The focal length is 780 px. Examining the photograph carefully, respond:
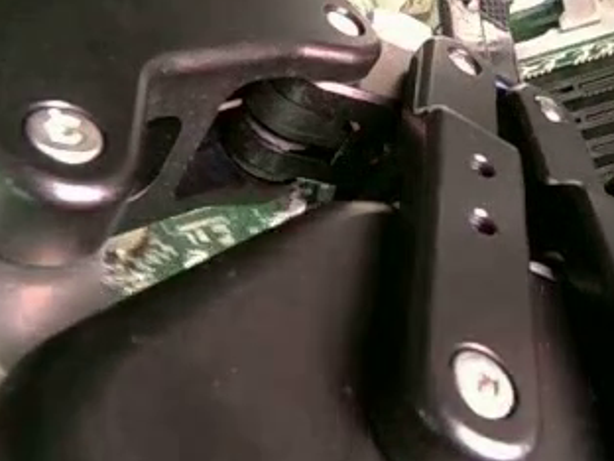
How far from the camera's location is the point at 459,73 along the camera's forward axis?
4.72 inches

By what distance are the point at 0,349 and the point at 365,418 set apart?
32 millimetres

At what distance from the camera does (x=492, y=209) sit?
0.09 metres

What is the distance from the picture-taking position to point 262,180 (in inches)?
4.51

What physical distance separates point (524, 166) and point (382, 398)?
0.188ft

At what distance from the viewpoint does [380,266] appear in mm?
86

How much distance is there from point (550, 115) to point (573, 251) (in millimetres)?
35

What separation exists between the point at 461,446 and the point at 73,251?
41mm

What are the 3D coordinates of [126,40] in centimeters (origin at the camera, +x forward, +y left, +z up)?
(9.0, 2.0, 2.2)

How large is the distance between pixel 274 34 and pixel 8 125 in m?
0.04

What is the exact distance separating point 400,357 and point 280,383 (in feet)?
0.04

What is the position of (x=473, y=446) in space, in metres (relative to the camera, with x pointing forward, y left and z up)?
(0.064, -0.014, -0.018)

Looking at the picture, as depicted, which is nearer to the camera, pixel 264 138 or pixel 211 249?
pixel 264 138

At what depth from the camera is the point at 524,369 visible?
2.83 inches

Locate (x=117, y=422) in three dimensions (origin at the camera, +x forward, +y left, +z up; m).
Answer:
(0.060, 0.014, -0.014)

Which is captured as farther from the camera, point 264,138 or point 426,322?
point 264,138

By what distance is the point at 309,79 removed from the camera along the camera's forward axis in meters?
0.11

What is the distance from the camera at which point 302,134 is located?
4.55 inches

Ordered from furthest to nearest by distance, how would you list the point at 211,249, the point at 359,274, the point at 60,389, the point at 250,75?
the point at 211,249 → the point at 250,75 → the point at 359,274 → the point at 60,389

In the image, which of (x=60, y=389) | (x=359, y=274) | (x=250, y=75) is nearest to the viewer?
(x=60, y=389)

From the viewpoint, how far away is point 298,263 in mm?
80

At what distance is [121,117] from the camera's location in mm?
81

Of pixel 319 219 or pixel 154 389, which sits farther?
pixel 319 219
